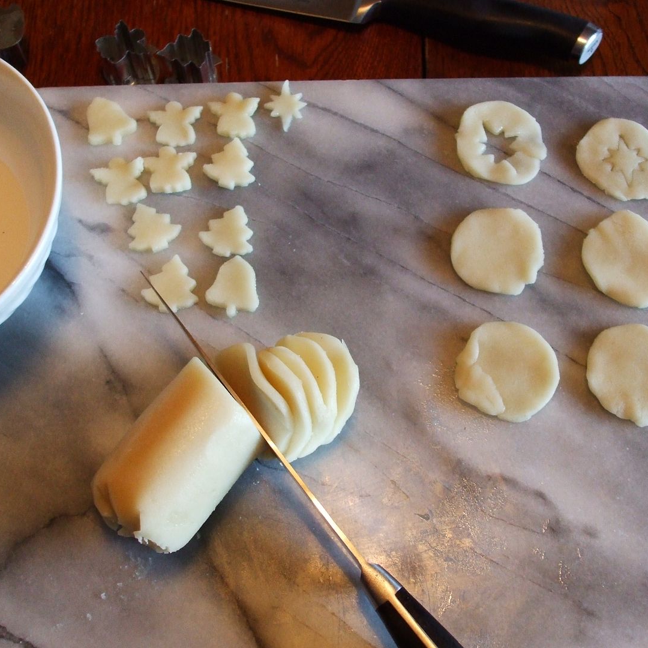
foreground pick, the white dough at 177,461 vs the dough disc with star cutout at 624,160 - the white dough
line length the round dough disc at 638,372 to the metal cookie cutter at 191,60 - 30.4 centimeters
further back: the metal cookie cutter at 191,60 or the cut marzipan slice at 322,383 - the metal cookie cutter
